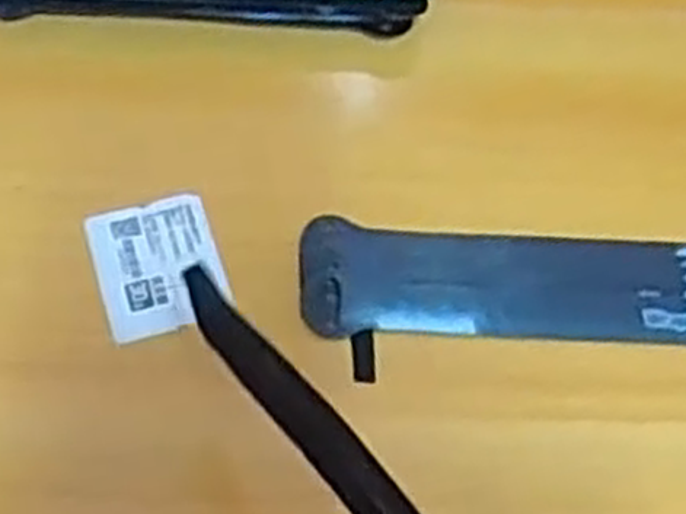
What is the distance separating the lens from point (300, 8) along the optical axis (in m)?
0.525

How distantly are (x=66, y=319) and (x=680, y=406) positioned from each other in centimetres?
24.2

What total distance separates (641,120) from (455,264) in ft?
0.367

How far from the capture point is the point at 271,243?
474 millimetres

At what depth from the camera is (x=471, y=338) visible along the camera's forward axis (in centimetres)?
46.6

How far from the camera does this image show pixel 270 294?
464 millimetres

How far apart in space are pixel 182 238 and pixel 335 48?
0.381 feet

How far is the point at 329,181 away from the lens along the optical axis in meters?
0.491

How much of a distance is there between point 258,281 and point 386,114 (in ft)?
0.329

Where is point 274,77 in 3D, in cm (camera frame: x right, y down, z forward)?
(-3.0, -7.9, 50.9)

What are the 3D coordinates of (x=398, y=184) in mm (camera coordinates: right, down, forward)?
(23, -31, 496)

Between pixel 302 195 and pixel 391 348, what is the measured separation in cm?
7.5

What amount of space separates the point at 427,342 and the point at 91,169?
0.159 m

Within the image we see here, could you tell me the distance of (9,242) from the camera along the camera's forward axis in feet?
1.545

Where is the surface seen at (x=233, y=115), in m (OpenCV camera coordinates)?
(-0.047, -0.061, 0.501)

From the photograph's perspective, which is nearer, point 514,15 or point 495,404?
point 495,404

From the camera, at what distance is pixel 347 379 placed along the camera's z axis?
1.486 feet

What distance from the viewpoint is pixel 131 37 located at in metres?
0.516

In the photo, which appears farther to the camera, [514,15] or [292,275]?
[514,15]

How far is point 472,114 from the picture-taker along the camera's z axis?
51.3 cm

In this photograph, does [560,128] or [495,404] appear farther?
[560,128]
